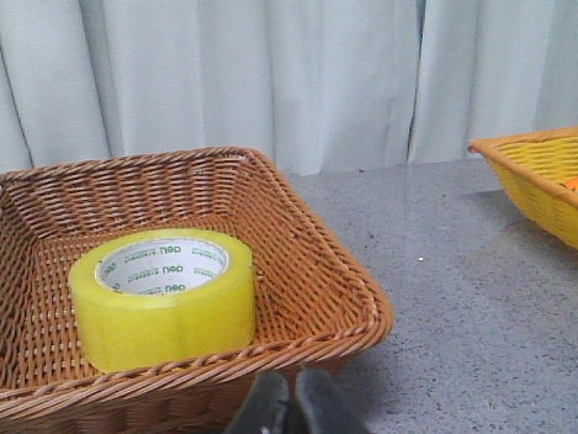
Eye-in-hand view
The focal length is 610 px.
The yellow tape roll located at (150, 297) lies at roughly 33.1 cm from the camera.
